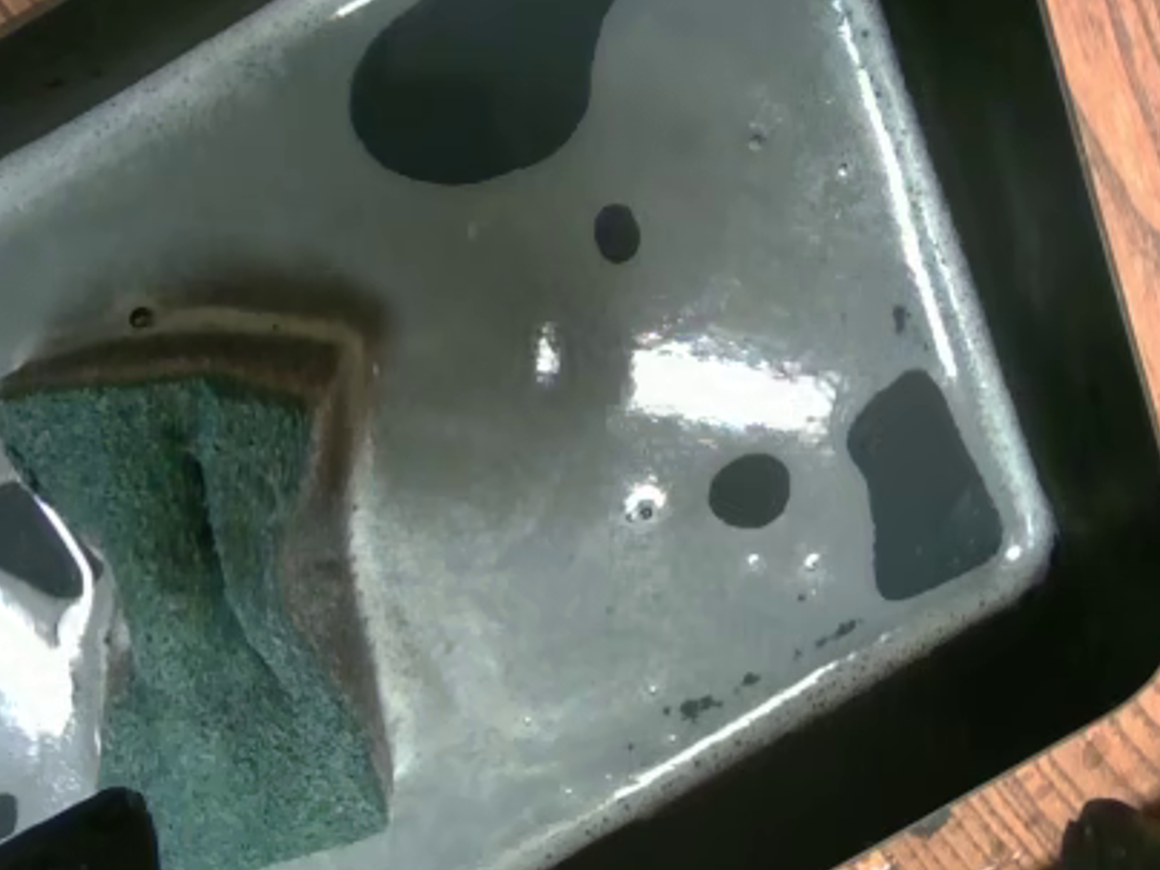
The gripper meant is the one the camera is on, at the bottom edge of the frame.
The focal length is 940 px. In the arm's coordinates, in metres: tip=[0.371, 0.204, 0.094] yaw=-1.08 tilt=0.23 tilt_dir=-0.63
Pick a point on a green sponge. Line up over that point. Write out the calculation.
Green sponge: at (167, 463)
Spot straight below the gripper: (506, 519)
Error right in the image ≈ -0.052 m
Error up in the image ≈ 0.023 m
Image right, in the arm's axes = (cos(yaw), sin(yaw)) = (cos(-1.08), sin(-1.08)) = (0.471, -0.882)
Image up, in the arm's axes = (-sin(yaw), cos(yaw)) = (0.882, 0.471)
Move = error right · image right + error up · image up = -0.052 · (0.471, -0.882) + 0.023 · (0.882, 0.471) = (-0.004, 0.057) m
Goal = tip + move = (0.371, 0.204) + (-0.004, 0.057) = (0.367, 0.261) m
Length of the move = √((-0.004)² + 0.057²) = 0.057 m
Lined up before the move (within 0.02 m)? 0.057 ≥ 0.02, so no
